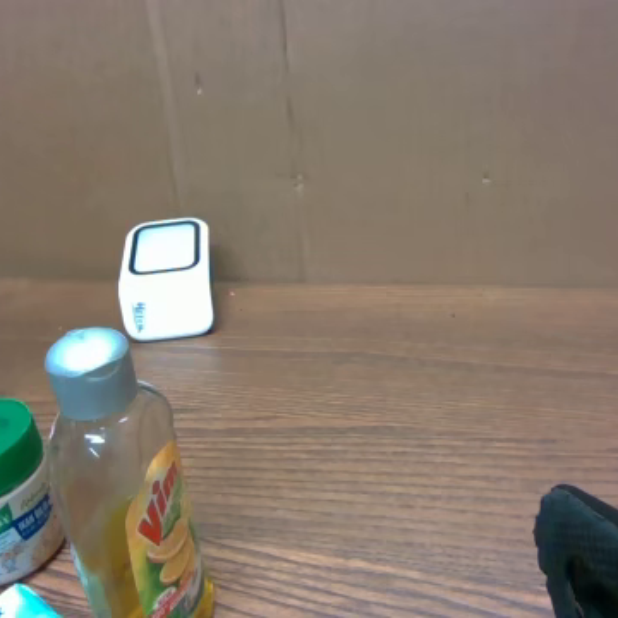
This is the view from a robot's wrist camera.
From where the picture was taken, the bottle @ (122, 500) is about twenty-two centimetres away.
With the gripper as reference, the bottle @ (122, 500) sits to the left.
